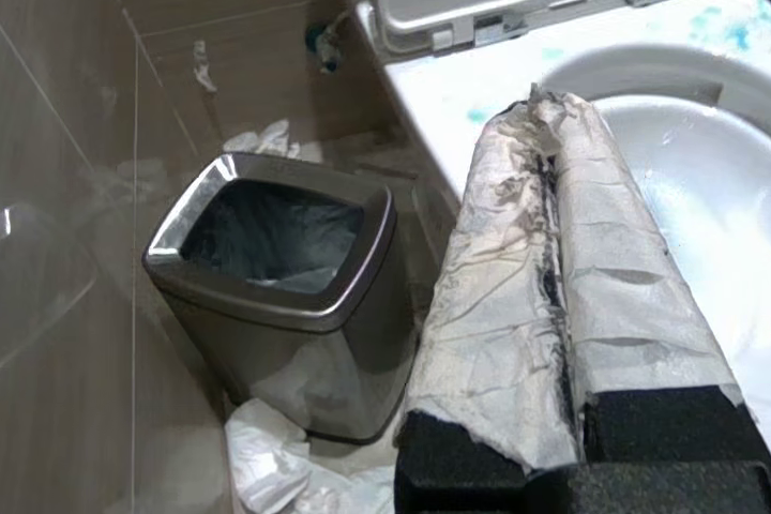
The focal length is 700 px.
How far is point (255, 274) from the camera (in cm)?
82.4
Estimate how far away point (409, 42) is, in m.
0.649
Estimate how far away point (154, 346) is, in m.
0.680
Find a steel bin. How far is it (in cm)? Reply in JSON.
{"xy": [274, 291], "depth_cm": 64.1}
